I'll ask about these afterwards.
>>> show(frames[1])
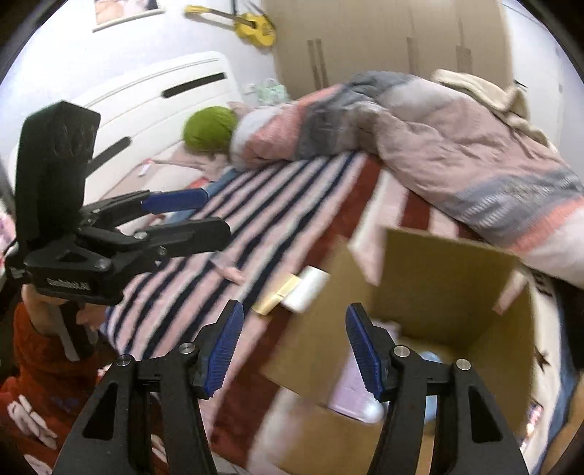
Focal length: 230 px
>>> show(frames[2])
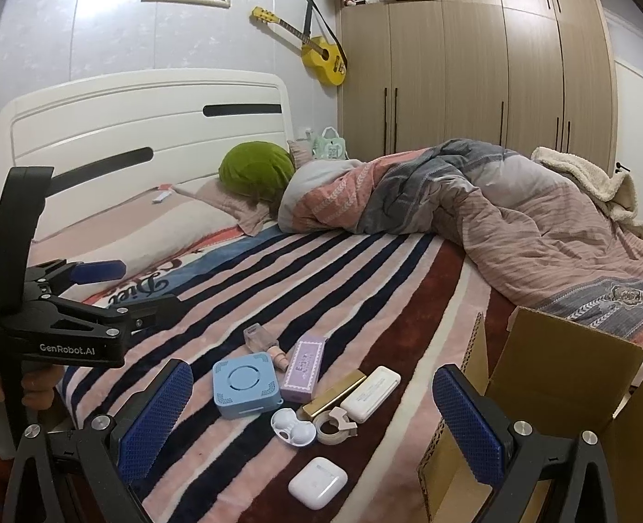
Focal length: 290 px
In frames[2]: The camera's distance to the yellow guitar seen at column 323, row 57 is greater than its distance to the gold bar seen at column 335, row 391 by 129.7 cm.
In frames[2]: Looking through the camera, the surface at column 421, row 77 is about 160.2 cm away.
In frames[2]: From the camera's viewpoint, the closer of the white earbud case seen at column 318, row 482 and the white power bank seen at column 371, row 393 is the white earbud case.
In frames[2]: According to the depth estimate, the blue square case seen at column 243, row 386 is 30.5 cm from the camera.
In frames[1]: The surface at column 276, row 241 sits 46.9 cm from the camera.
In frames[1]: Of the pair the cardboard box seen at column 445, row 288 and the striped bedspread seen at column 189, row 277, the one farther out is the striped bedspread.
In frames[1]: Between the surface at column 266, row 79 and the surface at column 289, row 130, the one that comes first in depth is the surface at column 289, row 130.
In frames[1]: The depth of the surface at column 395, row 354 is 7.2 cm.
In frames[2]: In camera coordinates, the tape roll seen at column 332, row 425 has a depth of 28.2 cm.
